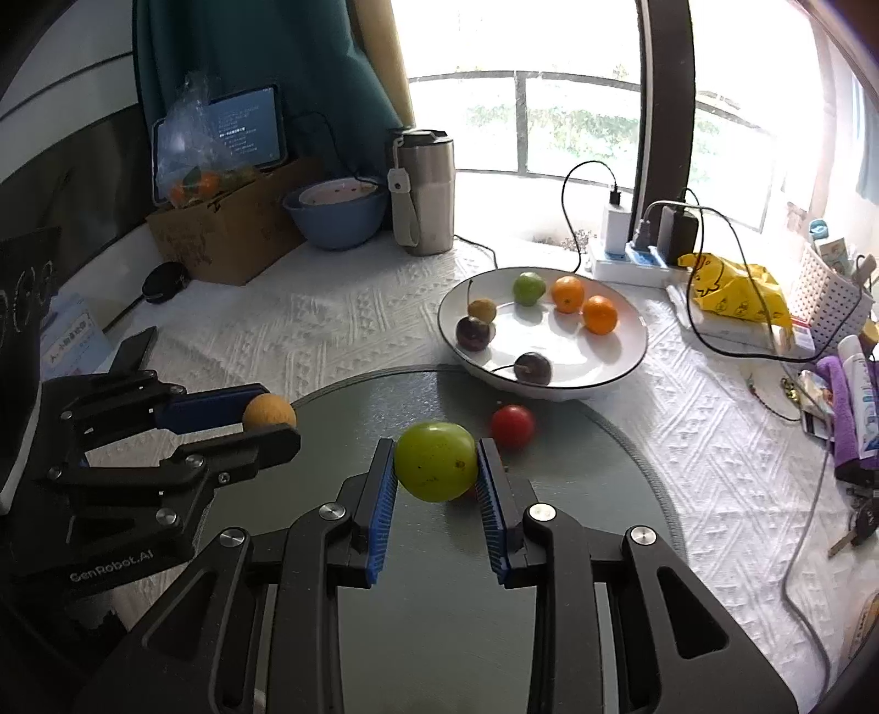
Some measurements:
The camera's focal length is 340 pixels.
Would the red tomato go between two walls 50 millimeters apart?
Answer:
Yes.
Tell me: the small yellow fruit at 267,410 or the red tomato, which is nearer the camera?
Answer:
small yellow fruit
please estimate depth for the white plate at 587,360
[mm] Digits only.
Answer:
256
